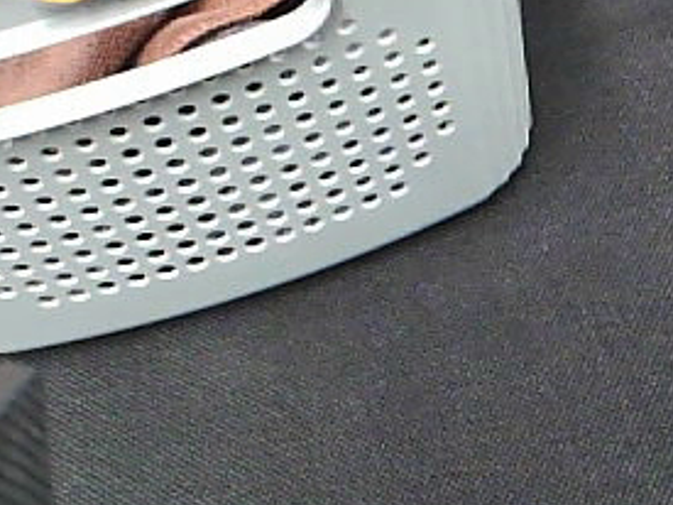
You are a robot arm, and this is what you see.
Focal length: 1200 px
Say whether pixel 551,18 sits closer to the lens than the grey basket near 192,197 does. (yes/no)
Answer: no
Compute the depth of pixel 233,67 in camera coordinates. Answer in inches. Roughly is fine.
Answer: 13 in
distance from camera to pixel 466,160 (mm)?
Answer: 408 mm
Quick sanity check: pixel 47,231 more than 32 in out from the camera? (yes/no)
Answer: no
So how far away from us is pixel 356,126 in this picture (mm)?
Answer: 375 mm
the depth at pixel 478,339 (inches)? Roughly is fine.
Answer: 16 in
